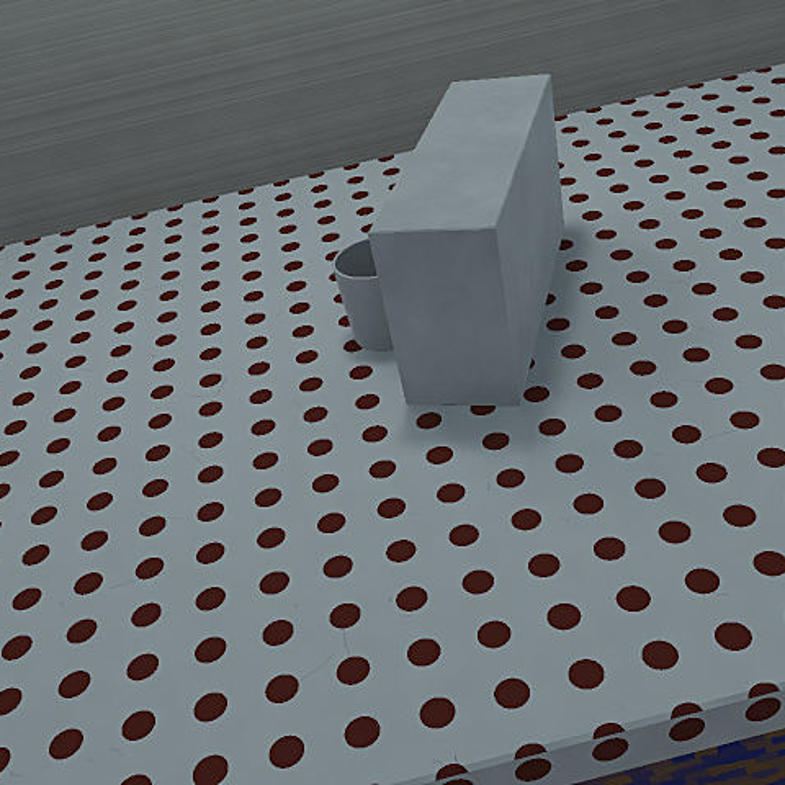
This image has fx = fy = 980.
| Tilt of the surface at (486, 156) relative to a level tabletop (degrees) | 0 |
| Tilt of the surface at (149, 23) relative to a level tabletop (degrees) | 90 |
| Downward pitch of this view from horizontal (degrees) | 36 |
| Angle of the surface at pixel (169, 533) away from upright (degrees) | 90 |
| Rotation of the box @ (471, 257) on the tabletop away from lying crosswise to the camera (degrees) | 75 |
